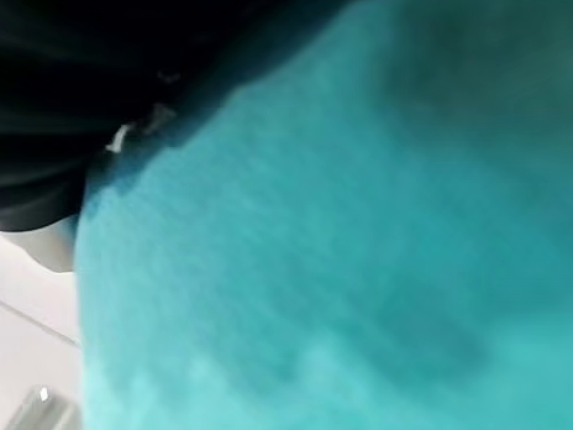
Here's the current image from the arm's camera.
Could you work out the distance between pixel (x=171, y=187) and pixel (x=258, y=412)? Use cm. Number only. 3.8
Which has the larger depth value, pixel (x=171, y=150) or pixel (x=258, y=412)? pixel (x=171, y=150)
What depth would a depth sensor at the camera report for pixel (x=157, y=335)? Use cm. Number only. 5.3
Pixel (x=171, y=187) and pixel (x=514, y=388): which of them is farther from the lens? pixel (x=171, y=187)
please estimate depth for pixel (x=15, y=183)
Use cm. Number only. 7.7
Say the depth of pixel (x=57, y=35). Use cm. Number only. 5.6
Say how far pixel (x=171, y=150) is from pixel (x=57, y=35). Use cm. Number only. 2.3
